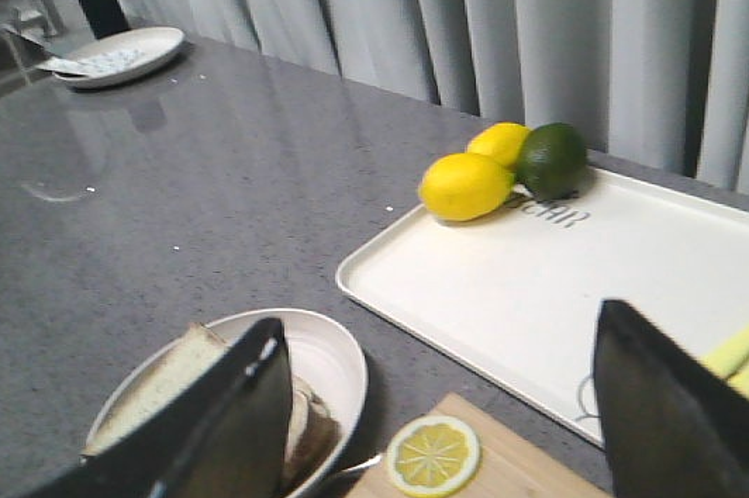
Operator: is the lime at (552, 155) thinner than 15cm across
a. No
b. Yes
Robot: b
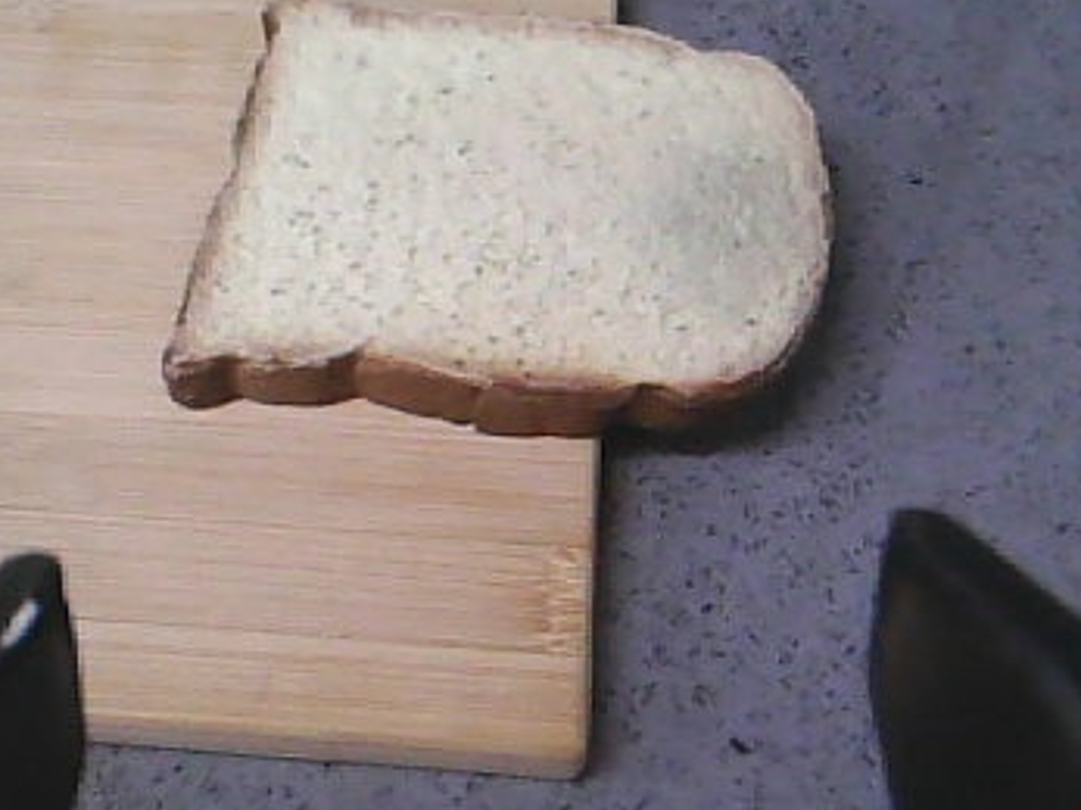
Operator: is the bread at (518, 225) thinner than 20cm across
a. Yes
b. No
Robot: a
